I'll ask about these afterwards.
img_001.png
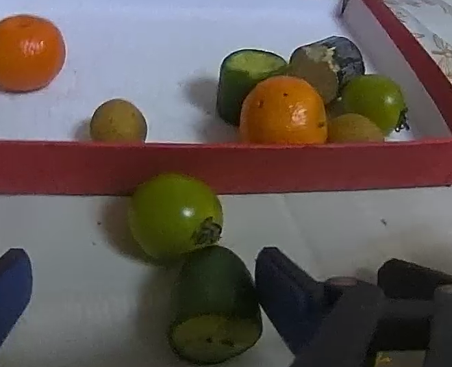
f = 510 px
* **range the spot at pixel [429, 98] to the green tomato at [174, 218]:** 180 mm.
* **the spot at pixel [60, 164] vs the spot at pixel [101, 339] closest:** The spot at pixel [101, 339].
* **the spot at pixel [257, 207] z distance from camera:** 222 mm.
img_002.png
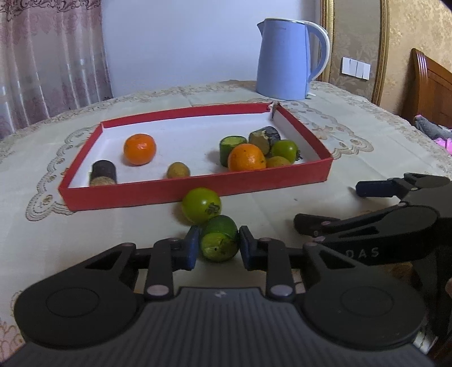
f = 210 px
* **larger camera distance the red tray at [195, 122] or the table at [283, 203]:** The red tray.
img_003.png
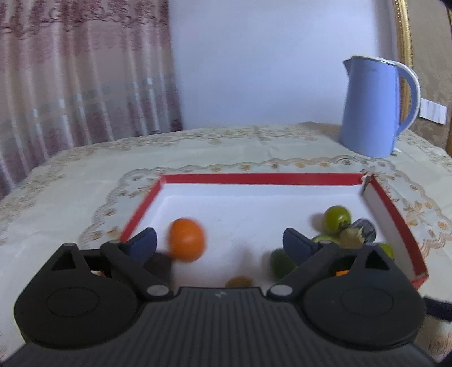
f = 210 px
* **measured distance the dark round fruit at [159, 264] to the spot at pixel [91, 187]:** 279 mm.
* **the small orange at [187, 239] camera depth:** 186 mm.
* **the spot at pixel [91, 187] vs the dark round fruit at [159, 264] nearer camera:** The dark round fruit at [159, 264].
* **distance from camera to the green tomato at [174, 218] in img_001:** 175 mm.
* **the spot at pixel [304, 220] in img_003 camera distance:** 243 mm.
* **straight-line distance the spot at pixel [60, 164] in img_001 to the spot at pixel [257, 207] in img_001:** 85 mm.
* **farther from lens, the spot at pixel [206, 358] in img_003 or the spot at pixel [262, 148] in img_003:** The spot at pixel [262, 148] in img_003.
